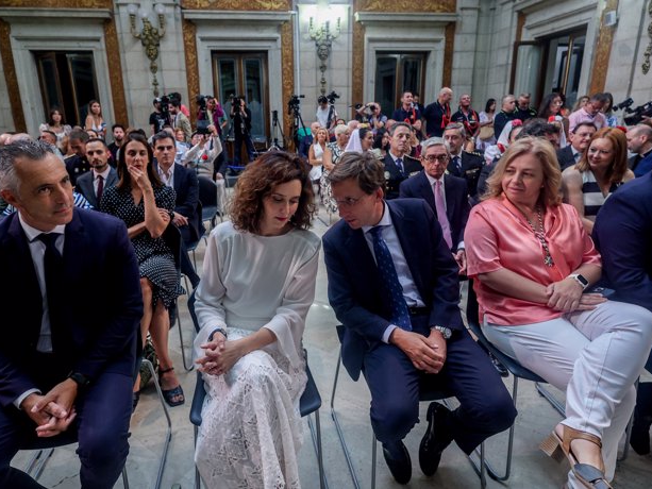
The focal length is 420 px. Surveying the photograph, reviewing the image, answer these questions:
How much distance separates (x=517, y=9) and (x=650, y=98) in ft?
11.7

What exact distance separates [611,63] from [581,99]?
2.68 ft

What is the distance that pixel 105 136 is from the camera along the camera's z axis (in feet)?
27.9

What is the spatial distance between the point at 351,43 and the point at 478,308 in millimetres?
8276

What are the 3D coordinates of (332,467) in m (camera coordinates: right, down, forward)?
(0.03, 0.97, 1.85)

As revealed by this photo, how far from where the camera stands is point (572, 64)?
24.0ft

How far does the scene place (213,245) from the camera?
65.5 inches

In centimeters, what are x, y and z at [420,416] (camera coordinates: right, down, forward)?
(49, 88, 218)

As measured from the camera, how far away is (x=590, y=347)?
4.89 ft

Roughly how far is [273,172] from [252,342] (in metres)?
0.63

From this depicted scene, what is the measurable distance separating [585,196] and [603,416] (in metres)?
1.57

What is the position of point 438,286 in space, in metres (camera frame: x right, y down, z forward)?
(0.47, 0.18, 1.79)

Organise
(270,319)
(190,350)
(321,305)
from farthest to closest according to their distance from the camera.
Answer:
(321,305), (190,350), (270,319)

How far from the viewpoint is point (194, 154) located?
522 cm

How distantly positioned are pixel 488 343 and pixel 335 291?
0.70m

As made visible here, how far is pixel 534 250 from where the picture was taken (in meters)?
1.75

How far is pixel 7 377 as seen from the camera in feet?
4.47

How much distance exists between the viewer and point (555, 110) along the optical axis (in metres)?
5.94

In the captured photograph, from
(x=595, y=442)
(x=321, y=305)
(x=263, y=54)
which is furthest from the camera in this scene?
(x=263, y=54)

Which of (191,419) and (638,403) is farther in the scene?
(638,403)

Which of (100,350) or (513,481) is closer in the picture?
(100,350)

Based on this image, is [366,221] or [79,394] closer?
[79,394]

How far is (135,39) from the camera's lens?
27.0 ft
